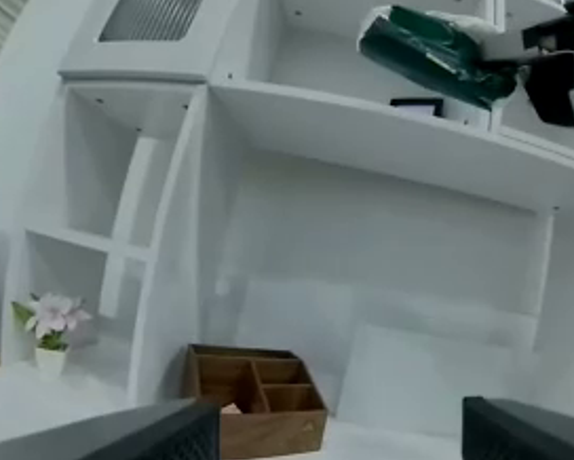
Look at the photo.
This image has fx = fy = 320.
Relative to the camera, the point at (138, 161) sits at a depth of 30 inches.
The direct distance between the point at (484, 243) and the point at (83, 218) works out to 32 inches.
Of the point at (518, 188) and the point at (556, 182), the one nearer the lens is the point at (556, 182).
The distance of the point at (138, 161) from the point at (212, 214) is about 14 inches.
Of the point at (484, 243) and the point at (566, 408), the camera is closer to the point at (566, 408).
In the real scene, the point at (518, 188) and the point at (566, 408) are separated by 17 inches, point to point.
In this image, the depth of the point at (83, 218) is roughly 23 inches.
